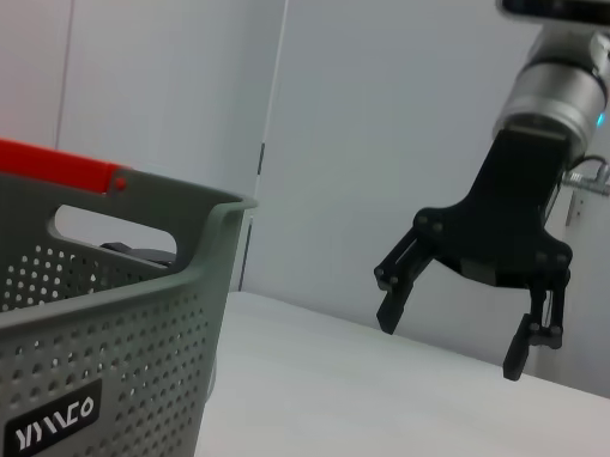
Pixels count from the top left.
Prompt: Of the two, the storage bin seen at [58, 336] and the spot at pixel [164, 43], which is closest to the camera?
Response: the storage bin seen at [58, 336]

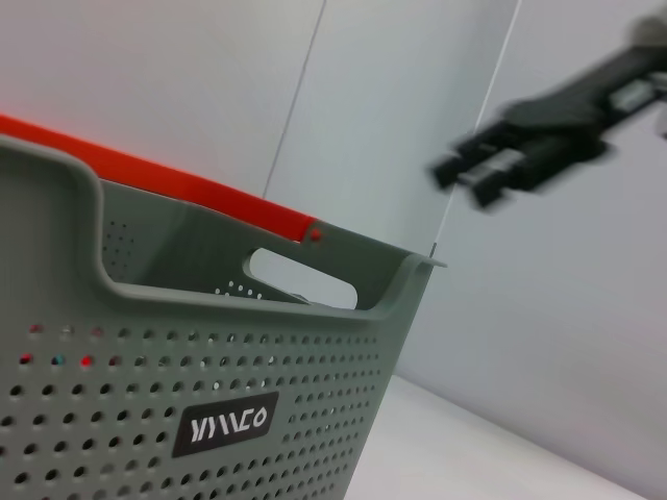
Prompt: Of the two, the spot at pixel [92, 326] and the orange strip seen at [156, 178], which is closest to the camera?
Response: the spot at pixel [92, 326]

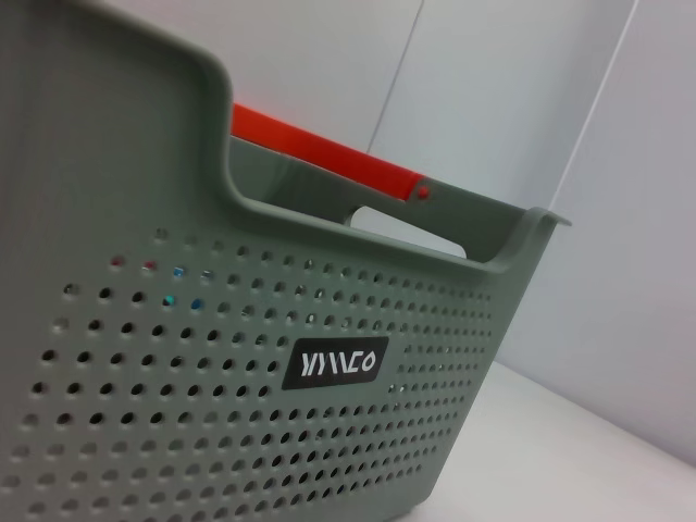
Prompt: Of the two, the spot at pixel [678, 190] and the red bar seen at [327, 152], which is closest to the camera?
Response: the red bar seen at [327, 152]

